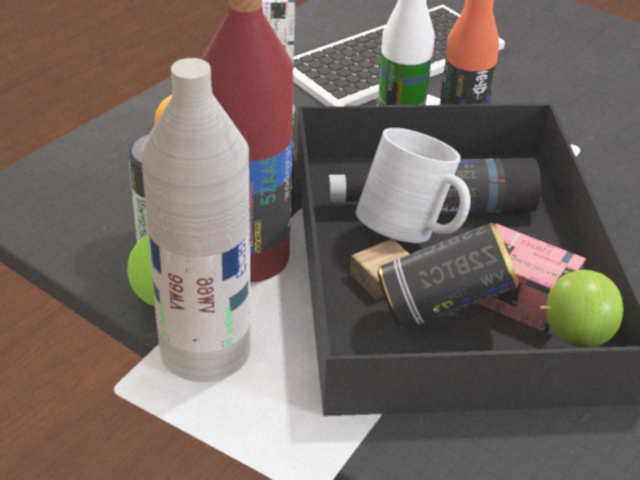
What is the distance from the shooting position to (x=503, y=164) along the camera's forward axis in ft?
3.743

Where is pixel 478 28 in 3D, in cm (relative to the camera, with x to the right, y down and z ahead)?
(17.9, -23.9, 116.6)

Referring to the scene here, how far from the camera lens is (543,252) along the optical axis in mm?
1030

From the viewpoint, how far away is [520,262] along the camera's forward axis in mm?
1018

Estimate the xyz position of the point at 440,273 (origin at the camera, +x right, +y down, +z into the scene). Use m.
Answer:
(0.112, 0.031, 0.960)

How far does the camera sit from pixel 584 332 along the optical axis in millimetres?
927

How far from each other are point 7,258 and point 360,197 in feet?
1.270

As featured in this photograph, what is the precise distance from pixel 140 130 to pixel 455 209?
41.0cm

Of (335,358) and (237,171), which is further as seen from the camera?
(335,358)

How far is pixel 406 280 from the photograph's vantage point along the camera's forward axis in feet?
3.172

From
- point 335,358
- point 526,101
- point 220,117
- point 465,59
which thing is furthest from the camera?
point 526,101

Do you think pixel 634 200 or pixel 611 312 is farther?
pixel 634 200

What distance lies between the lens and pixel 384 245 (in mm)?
1077

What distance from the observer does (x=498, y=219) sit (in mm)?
1162

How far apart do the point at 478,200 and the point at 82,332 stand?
1376mm

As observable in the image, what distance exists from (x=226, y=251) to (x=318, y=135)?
0.378 m

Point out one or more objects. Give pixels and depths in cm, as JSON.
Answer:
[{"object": "mug", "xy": [411, 187], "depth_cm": 103.8}]

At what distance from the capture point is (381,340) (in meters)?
1.011
